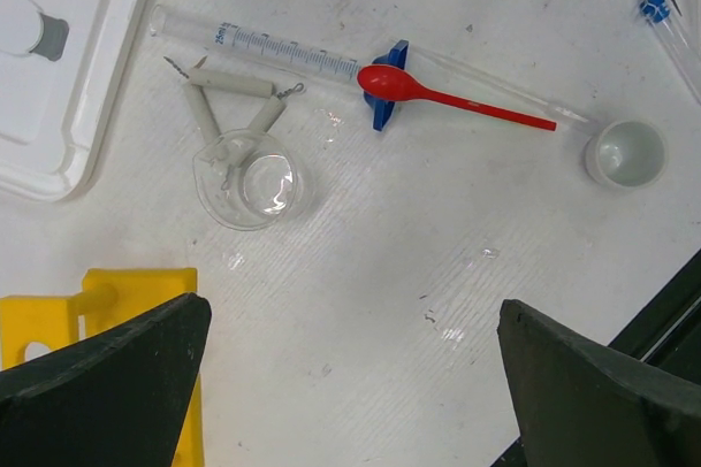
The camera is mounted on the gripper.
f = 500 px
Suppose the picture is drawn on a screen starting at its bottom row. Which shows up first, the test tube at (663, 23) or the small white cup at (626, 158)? The small white cup.
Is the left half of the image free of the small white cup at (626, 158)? Yes.
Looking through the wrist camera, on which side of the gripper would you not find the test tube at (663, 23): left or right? Left.
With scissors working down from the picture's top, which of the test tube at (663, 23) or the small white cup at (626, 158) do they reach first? The test tube.
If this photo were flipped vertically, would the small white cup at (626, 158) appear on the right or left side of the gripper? Right.
